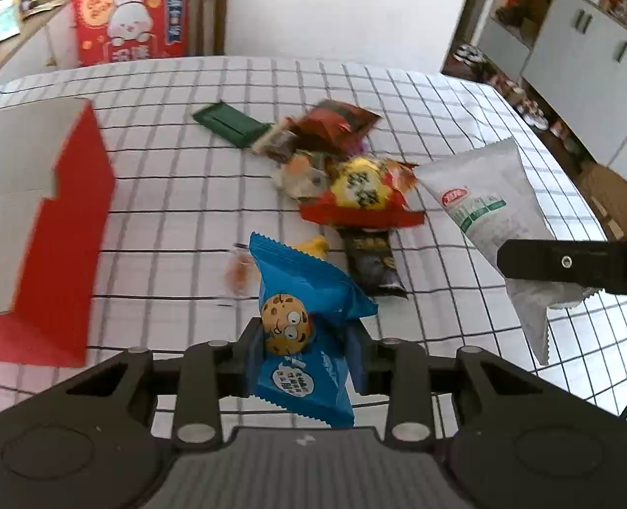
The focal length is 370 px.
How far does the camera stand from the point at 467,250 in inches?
13.94

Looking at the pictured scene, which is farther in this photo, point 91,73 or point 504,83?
point 504,83

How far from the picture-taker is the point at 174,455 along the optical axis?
0.055 m

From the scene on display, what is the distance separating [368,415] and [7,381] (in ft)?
0.970

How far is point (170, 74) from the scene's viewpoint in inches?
18.51

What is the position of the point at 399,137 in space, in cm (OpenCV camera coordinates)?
(11.2, -14.9, 44.6)

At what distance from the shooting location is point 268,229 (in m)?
0.336

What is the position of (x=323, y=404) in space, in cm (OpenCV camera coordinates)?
(0.5, 6.6, 15.1)

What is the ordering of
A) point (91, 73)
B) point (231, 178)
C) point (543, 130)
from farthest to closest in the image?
point (543, 130) → point (91, 73) → point (231, 178)

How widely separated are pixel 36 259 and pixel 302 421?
0.691ft

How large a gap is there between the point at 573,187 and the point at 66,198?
63.7 centimetres

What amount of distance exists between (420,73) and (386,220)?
41.2cm

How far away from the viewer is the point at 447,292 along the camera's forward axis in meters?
0.321

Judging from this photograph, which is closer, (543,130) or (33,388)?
(33,388)

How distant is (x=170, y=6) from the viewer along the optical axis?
791mm

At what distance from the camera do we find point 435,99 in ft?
1.706

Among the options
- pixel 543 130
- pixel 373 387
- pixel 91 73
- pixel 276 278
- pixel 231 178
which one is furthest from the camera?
pixel 543 130

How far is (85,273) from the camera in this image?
25.9 centimetres

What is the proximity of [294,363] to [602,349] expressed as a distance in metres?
0.371

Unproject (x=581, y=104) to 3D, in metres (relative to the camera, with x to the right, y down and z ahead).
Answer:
(1.633, -0.882, 1.639)

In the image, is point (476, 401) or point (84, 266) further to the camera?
point (84, 266)

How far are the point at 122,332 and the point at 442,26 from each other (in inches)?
53.18

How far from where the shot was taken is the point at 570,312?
0.326 metres
